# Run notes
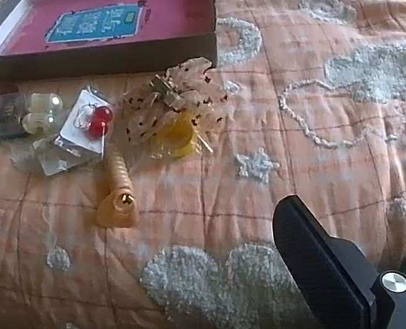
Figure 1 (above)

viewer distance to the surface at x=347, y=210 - 0.295 m
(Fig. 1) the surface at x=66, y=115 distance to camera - 0.370 m
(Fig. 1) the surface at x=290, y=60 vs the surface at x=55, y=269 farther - the surface at x=290, y=60
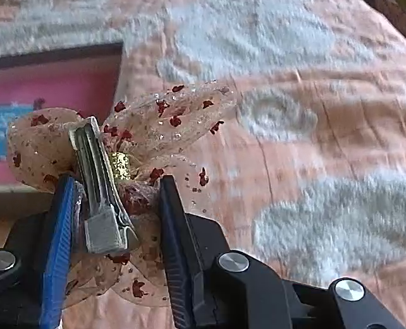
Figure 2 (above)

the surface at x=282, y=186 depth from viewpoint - 0.308 m
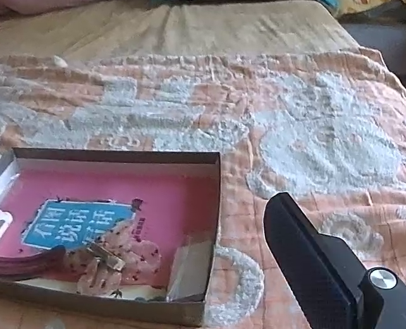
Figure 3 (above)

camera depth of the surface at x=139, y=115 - 0.632 m
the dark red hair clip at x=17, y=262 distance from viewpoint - 0.378 m
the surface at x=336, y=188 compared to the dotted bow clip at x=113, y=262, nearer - the dotted bow clip at x=113, y=262
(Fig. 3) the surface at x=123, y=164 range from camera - 0.510 m
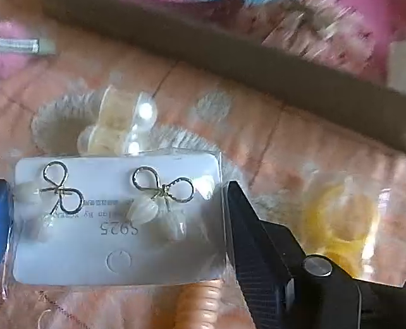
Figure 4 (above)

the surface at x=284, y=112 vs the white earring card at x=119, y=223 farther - the surface at x=284, y=112
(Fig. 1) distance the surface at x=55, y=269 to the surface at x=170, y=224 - 0.097 m
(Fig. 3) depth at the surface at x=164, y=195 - 0.482 m
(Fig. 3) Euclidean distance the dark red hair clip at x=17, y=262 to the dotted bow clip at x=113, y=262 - 0.114 m
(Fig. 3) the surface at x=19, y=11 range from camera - 1.270 m
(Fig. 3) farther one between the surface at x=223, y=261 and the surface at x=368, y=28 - the surface at x=368, y=28
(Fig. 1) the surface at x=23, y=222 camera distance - 0.298 m
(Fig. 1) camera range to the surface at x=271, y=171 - 0.317 m
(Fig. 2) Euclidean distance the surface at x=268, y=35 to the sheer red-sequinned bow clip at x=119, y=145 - 0.395 m
